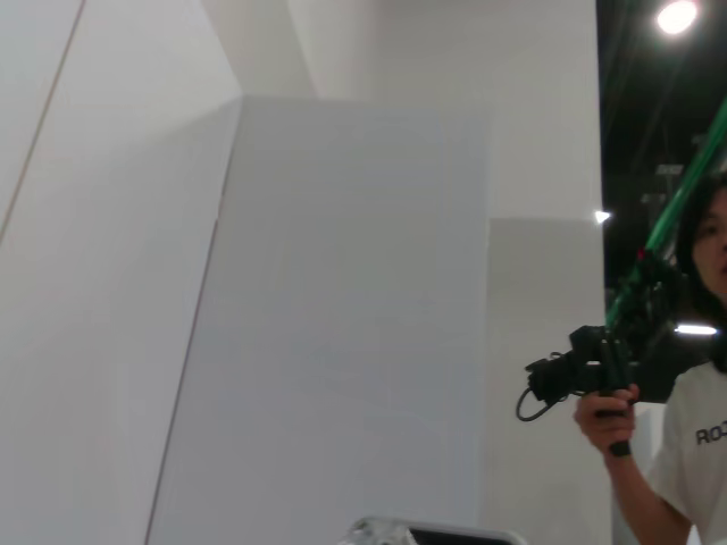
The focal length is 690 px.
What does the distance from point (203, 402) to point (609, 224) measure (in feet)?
18.30

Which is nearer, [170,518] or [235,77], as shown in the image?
[170,518]

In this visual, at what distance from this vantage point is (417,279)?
0.93 m

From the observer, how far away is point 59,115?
2.053 feet

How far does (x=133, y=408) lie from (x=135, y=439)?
3.8 cm

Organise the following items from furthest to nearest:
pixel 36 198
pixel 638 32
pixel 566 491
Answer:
pixel 638 32 > pixel 566 491 > pixel 36 198

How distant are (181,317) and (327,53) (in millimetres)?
1019

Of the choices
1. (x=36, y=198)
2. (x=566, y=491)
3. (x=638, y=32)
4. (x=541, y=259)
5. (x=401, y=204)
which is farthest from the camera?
(x=638, y=32)

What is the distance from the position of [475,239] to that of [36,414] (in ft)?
1.91

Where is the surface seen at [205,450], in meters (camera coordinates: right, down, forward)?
(-0.187, 0.217, 0.863)

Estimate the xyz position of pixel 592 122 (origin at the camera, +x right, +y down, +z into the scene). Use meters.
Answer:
(0.787, -0.513, 2.323)

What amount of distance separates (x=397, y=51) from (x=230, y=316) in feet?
5.98

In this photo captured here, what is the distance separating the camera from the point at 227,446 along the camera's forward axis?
862 millimetres

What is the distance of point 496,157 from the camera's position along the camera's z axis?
7.532 feet

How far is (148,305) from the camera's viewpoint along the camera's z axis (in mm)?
801

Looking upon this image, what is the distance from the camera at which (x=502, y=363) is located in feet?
6.60

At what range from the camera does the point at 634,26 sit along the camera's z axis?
4.16 metres

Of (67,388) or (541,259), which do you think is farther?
(541,259)

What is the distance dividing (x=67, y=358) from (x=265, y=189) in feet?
1.41

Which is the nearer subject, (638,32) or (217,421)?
(217,421)

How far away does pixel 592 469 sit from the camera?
186.2 cm

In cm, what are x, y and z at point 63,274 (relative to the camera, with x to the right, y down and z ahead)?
(-26.9, -0.1, 64.1)

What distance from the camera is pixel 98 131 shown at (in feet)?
2.26
